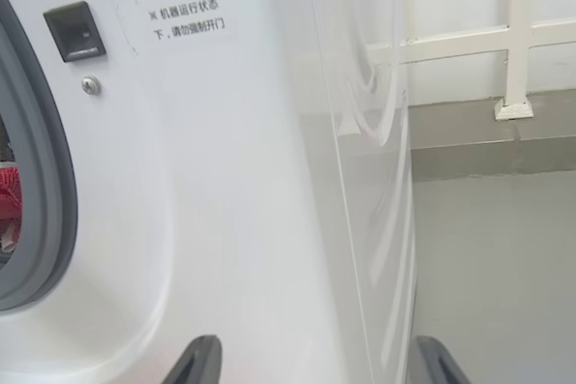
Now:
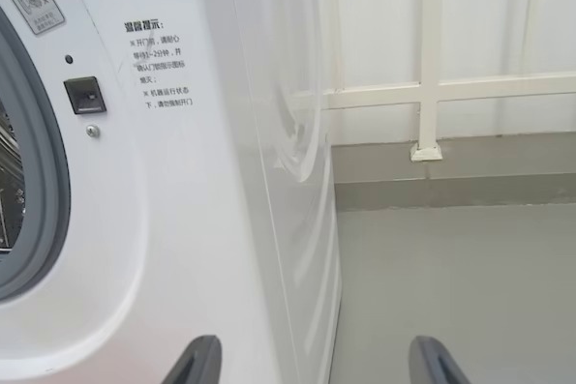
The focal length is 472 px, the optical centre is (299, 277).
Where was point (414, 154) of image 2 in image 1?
[499, 111]
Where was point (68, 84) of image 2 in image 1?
[50, 17]
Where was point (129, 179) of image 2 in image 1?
[145, 149]
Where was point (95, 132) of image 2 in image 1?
[93, 87]
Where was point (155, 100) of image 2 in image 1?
[168, 25]
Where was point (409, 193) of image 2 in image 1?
[493, 159]
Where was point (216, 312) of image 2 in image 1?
[270, 318]
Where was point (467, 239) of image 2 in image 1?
[564, 211]
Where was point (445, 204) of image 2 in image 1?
[536, 170]
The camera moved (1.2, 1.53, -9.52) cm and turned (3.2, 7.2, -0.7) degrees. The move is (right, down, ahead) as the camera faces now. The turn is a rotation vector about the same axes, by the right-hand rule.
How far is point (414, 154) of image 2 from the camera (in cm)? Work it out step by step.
Same point in image 1: (499, 111)
Lens distortion: small
Without the rotation = (499, 111) rotated by (-3.2, -7.2, 0.7) degrees = (431, 148)
Shift in x = 431 - 414 = 17 px
Pixels from centre = 431 - 299 = 132 px
Depth = (focal length · move right - pixels from centre · move ahead) / shift = (472 · 1.2 - 132 · (-9.52)) / 17 = (566.4 - (-1256.64)) / 17 = 1823.04 / 17 = 107.2 cm
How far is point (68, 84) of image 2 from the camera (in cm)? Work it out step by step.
Same point in image 1: (50, 17)
Lens distortion: too large to triangulate
Estimated depth ≈ 28.5 cm
